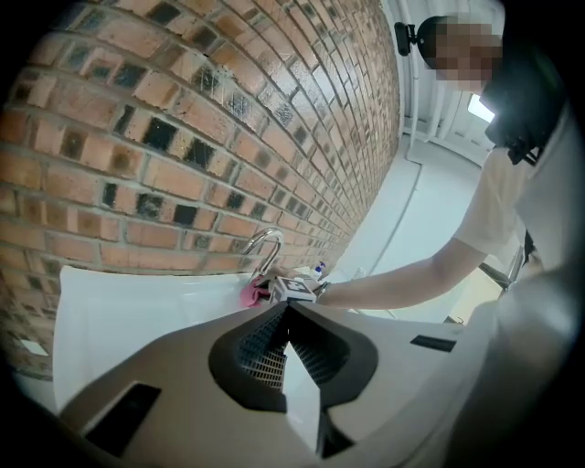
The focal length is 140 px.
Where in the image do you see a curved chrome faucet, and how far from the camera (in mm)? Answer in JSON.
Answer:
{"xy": [272, 255], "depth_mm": 409}

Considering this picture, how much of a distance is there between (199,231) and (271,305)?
276 millimetres

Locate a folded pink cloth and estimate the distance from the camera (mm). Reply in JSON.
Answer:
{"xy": [251, 292], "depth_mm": 349}

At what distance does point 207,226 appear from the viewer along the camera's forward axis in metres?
0.293

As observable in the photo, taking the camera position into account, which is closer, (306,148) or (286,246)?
(306,148)

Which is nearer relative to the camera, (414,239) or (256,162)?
(256,162)

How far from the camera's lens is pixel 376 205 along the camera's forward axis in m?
1.484

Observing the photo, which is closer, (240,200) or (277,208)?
(240,200)

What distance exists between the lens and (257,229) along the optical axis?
0.414 m

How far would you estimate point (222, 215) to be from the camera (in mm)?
307

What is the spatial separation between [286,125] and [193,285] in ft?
1.571

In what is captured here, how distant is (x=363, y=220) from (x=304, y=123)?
147.1cm

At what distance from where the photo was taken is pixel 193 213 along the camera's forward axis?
253 millimetres

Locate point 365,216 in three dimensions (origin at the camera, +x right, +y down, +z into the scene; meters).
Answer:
(0.851, -0.195, 1.475)

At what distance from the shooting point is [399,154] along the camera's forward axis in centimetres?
135.3

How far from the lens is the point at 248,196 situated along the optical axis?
12.98 inches

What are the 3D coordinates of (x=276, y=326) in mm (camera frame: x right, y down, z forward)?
(-11, 67, 87)

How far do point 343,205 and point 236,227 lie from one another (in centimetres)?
67.3

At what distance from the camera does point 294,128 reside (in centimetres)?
30.9
